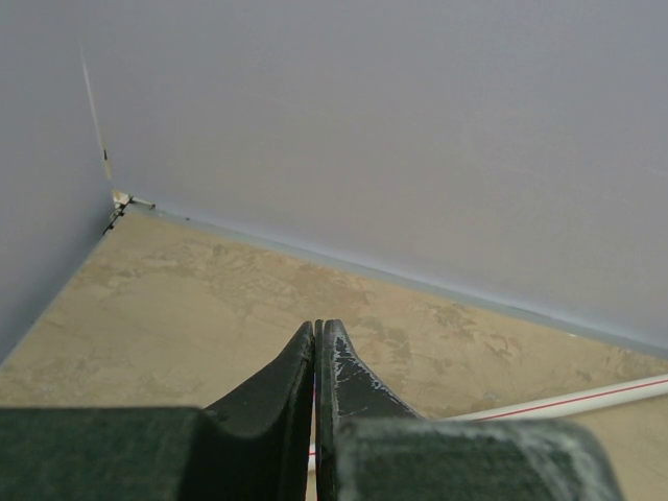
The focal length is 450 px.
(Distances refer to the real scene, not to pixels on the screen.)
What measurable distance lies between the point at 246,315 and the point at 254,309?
1.3 cm

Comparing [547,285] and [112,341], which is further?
[547,285]

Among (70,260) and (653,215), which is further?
(70,260)

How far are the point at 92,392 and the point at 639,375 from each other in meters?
0.72

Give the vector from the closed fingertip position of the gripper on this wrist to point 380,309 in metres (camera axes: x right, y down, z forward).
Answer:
(0.068, 0.056, 0.477)

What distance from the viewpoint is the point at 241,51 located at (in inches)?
19.04

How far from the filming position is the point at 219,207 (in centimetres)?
65.9

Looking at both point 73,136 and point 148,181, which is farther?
point 148,181

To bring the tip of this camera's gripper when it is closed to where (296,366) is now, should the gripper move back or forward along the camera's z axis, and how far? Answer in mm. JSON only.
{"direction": "back", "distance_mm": 48}

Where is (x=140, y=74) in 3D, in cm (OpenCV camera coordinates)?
(-22.6, -20.6, 53.1)

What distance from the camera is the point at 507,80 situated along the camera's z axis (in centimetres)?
44.4

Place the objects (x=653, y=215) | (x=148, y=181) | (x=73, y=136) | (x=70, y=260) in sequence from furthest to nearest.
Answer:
(x=148, y=181) > (x=70, y=260) > (x=73, y=136) > (x=653, y=215)

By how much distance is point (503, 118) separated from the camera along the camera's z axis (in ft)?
1.55

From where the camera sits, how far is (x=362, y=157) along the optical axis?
545 millimetres

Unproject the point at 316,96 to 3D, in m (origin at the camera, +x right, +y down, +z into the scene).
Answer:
(-0.019, -0.171, 0.501)

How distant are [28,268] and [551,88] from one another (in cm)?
61.5

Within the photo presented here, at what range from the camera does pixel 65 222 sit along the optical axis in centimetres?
58.5

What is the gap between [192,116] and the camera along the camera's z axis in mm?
556

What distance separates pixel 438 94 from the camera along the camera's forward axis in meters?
0.47

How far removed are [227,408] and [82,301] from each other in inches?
21.89

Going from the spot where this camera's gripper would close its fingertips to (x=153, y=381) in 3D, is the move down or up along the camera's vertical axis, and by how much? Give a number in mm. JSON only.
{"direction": "down", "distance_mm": 119}

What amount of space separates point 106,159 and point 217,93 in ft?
0.73

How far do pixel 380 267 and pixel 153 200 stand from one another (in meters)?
0.35

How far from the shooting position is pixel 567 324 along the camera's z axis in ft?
2.19

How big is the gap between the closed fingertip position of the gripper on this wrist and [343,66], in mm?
390

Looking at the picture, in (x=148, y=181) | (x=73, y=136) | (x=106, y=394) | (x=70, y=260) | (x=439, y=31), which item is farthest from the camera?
(x=148, y=181)

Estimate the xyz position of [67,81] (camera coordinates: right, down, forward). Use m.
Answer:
(-0.305, -0.193, 0.520)
